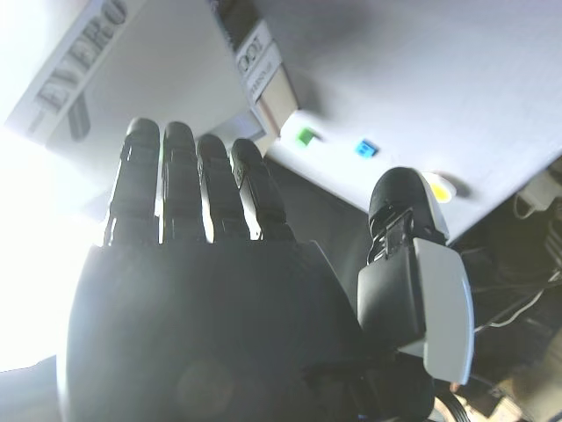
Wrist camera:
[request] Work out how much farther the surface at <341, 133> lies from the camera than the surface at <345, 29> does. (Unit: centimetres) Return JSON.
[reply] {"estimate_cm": 19.0}
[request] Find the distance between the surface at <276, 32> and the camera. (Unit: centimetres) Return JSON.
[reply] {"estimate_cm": 30.8}
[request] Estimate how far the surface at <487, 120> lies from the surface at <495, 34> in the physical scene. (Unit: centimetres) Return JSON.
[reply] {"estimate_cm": 8.6}
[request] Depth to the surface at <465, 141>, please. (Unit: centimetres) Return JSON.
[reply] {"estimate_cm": 28.7}
